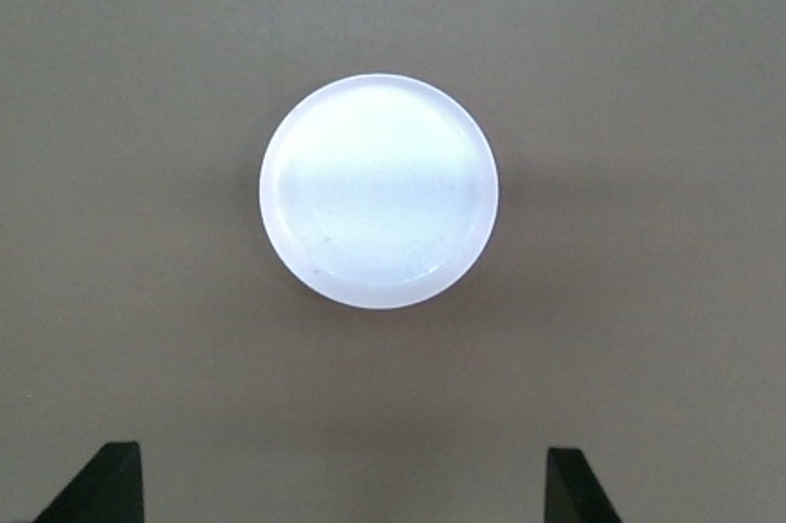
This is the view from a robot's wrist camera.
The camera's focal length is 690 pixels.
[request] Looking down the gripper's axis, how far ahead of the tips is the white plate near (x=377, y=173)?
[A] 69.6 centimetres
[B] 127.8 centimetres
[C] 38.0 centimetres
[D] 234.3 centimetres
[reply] [C] 38.0 centimetres
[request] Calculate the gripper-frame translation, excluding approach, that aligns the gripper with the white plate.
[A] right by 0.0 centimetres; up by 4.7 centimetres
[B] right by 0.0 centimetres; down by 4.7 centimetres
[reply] [A] right by 0.0 centimetres; up by 4.7 centimetres
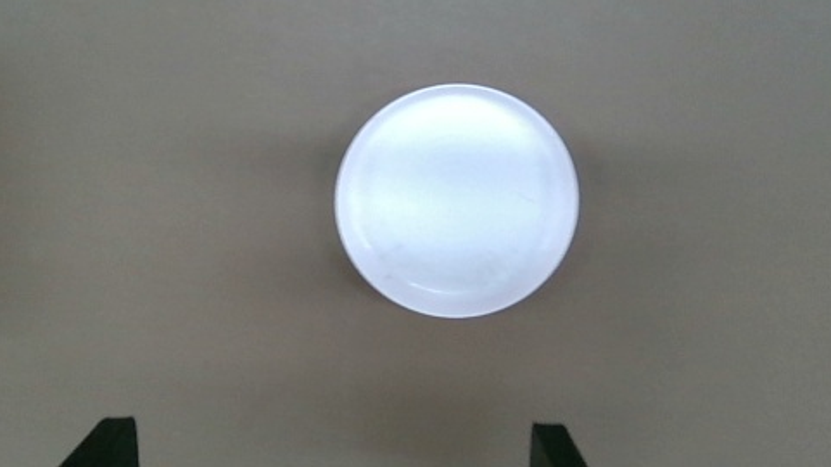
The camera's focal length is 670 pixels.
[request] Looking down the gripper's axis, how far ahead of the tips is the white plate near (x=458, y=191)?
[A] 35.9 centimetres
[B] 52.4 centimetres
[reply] [A] 35.9 centimetres
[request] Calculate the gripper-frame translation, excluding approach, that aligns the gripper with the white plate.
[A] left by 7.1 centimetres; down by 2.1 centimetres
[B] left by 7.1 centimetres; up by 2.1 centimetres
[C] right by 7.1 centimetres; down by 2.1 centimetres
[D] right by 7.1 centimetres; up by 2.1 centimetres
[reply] [D] right by 7.1 centimetres; up by 2.1 centimetres
